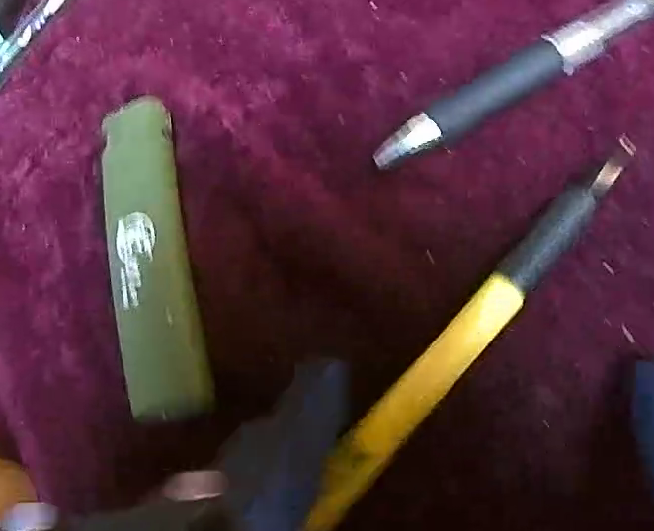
1. Based on this photo, what's the distance between the yellow pen at 455,341 and the spot at pixel 390,41?
8.7 cm.
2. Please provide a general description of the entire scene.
Several small objects are spread out on a dark purple, plush-looking fabric. A green object with a white printed mark is on the left, a dark and silver pen is at the upper right, and a yellow pen-like implement with a black section and a metallic tip extends diagonally from the bottom. Dark blue shapes, probably parts of the gripper, are visible at the lower and right edges.
3. how far between the black gel pen at 564,55 and the green lighter at 154,263
11.2 cm.
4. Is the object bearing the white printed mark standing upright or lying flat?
It is lying flat.
5. quick q: the black gel pen at 564,55 under 6.9 cm from the cam?
No.
6. how about the green lighter at 154,263, is it farther than 6 cm from the camera
Yes.
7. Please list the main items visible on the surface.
A green lighter-like object, a dark and silver pen, and a yellow and black pen-like implement.
